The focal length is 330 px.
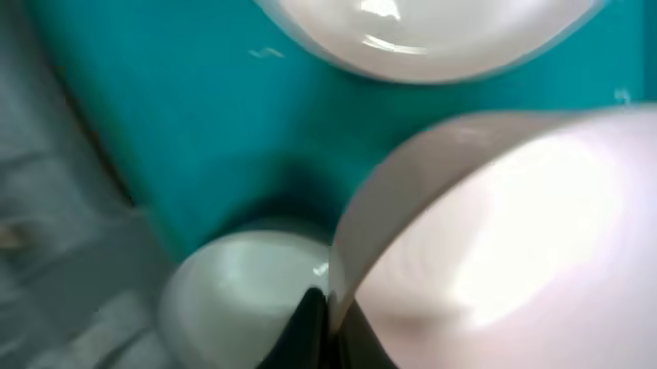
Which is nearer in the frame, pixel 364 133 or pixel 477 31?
pixel 477 31

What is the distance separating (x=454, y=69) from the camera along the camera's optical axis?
0.177m

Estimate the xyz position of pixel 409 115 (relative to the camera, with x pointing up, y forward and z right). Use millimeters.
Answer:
(42, 197, 47)

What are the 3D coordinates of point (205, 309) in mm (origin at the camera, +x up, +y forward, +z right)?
(-82, 222, -83)

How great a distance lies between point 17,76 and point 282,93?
0.173m

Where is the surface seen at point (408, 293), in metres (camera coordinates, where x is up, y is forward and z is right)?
(-0.047, 0.144, 0.034)

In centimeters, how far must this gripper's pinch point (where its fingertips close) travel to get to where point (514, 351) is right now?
10.2

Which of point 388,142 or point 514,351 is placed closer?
point 514,351

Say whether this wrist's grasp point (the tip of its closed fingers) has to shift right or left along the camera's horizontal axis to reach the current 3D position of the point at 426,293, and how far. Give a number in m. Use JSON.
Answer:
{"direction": "right", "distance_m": 0.044}

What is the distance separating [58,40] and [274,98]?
13.9cm

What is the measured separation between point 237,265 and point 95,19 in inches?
6.88

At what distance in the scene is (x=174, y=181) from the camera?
0.750 feet

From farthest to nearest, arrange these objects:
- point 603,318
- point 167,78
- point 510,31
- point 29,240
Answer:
point 29,240
point 167,78
point 510,31
point 603,318

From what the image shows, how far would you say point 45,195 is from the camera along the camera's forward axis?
9.55 inches

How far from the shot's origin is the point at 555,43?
17.4 cm

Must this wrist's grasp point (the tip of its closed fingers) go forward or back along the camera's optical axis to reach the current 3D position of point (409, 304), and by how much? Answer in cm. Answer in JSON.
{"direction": "forward", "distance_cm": 4.9}

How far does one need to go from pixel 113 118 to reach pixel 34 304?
0.193 m

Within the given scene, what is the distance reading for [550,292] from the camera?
143 millimetres

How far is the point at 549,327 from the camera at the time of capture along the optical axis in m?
0.141

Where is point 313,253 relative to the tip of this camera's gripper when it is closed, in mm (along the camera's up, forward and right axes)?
(-12, 129, -10)

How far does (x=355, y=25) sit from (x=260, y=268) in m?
0.165

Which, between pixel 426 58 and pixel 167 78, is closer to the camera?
pixel 426 58

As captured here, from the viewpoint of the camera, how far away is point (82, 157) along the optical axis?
23.0cm

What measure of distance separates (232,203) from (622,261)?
0.210 meters

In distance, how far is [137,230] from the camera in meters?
0.246

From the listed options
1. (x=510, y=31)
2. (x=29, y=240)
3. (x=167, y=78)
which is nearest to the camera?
(x=510, y=31)

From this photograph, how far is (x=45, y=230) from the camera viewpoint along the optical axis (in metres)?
0.253
